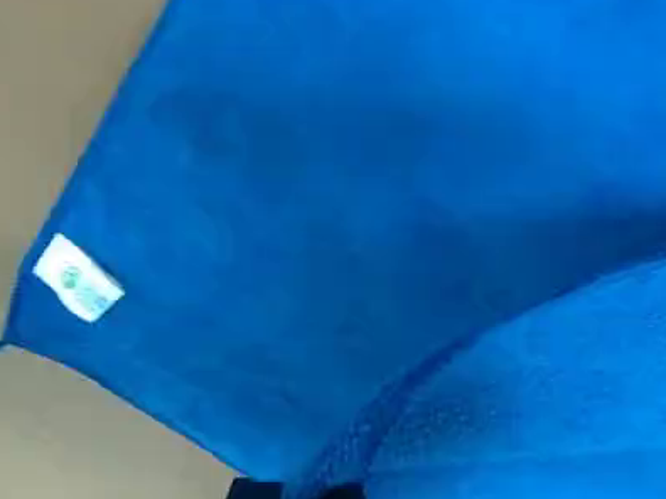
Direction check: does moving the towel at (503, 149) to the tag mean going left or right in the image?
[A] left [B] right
A
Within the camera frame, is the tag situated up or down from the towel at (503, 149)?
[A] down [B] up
A
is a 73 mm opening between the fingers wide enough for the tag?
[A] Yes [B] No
A
